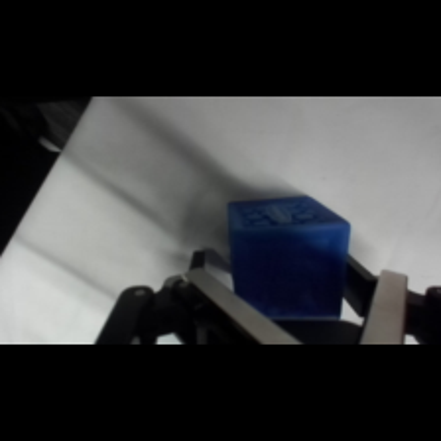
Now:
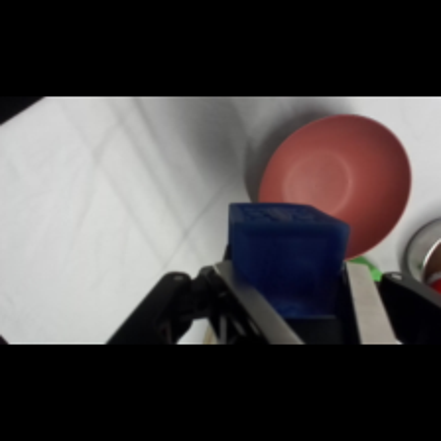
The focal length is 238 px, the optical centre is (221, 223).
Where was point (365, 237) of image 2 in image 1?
out of view
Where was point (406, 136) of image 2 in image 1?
out of view
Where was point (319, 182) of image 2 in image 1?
out of view
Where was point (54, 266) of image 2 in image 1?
out of view
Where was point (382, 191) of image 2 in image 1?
out of view
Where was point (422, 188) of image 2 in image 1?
out of view
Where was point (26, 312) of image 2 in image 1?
out of view
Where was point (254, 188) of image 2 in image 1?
out of view
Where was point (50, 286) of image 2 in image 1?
out of view
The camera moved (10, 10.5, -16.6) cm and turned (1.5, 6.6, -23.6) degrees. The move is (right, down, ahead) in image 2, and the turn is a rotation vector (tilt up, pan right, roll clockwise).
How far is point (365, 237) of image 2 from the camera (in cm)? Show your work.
In image 1: out of view, so can't triangulate
Depth ≈ 30.8 cm
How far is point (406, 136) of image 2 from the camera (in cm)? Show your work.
In image 1: out of view, so can't triangulate
Depth ≈ 31.5 cm
